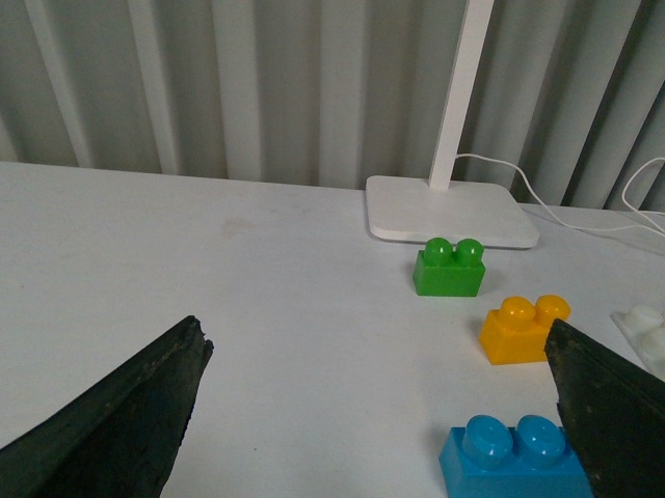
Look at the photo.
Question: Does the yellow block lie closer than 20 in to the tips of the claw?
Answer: Yes.

